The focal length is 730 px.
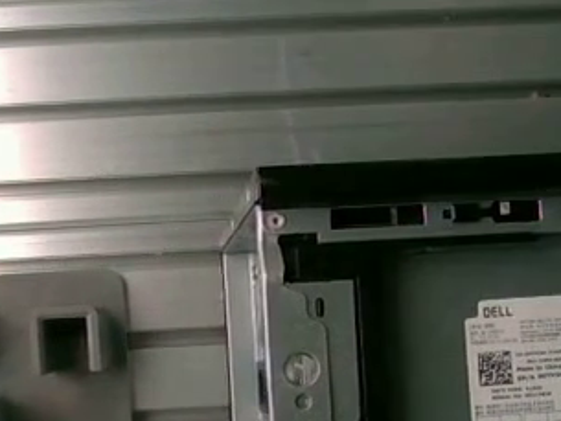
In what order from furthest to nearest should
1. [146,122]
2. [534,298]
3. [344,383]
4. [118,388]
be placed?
[146,122] > [118,388] > [534,298] > [344,383]

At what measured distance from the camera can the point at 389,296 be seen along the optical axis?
0.718 feet

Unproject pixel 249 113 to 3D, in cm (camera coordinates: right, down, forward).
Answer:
(-1.7, -5.0, 38.6)

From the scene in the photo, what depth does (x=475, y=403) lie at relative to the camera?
21.8cm

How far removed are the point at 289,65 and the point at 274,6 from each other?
0.032 meters

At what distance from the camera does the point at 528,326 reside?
22.4cm

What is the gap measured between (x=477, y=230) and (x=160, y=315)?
194 millimetres

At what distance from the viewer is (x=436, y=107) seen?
400mm

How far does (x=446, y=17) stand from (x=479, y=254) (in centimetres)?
21.7

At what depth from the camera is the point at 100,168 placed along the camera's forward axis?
0.371 meters

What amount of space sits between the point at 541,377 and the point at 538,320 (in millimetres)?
17

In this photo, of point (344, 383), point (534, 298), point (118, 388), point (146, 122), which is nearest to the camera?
point (344, 383)

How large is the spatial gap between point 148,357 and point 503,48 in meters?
0.246

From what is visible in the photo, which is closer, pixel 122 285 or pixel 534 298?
pixel 534 298

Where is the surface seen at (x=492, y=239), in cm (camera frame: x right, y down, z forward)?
(6.1, 0.9, 22.2)

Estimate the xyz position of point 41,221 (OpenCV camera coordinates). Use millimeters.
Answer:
(-122, 5, 363)

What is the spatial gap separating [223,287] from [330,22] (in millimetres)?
149

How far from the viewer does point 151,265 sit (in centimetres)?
36.8

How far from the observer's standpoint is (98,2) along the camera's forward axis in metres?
0.384

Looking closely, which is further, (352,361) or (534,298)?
(534,298)

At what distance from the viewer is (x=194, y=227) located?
373 mm

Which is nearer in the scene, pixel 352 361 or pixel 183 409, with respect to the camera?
pixel 352 361

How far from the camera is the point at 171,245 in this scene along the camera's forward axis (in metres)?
0.371
